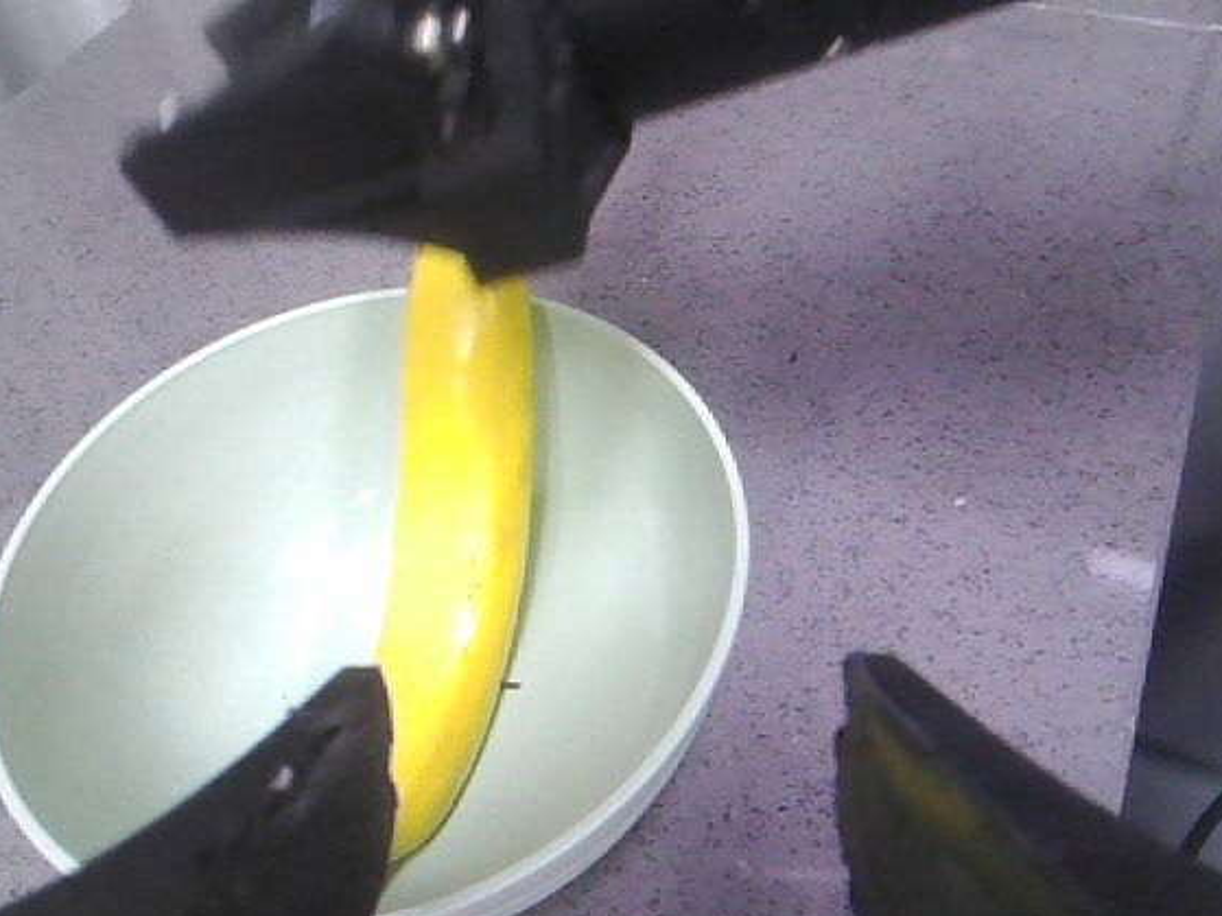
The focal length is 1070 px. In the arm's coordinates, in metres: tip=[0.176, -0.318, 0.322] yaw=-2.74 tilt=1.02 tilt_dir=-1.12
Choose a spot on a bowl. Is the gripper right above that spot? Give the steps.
Bowl: pixel (193, 545)
Going straight down, the gripper lands: below the picture
Error right in the picture ≈ -0.138 m
Error up in the picture ≈ 0.145 m
Picture right, in the arm's axes = (cos(yaw), sin(yaw)) = (cos(-2.74), sin(-2.74)) = (-0.920, -0.391)
Picture up, in the arm's axes = (-sin(yaw), cos(yaw)) = (0.391, -0.920)
Move = error right × picture right + error up × picture up = -0.138 × (-0.920, -0.391) + 0.145 × (0.391, -0.920) = (0.184, -0.079) m
Goal = tip + move = (0.176, -0.318) + (0.184, -0.079) = (0.360, -0.397) m
Length of the move = √(0.184² + (-0.079)²) = 0.200 m
Lined up (within 0.02 m)? 0.200 ≥ 0.02, so no
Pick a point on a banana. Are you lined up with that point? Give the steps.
Banana: pixel (468, 503)
Going straight down, the gripper lands: below the picture
Error right in the picture ≈ -0.048 m
Error up in the picture ≈ 0.142 m
Picture right, in the arm's axes = (cos(yaw), sin(yaw)) = (cos(-2.74), sin(-2.74)) = (-0.920, -0.391)
Picture up, in the arm's axes = (-sin(yaw), cos(yaw)) = (0.391, -0.920)
Move = error right × picture right + error up × picture up = -0.048 × (-0.920, -0.391) + 0.142 × (0.391, -0.920) = (0.100, -0.112) m
Goal = tip + move = (0.176, -0.318) + (0.100, -0.112) = (0.276, -0.430) m
Length of the move = √(0.100² + (-0.112)²) = 0.150 m
Lined up (within 0.02 m)? 0.150 ≥ 0.02, so no
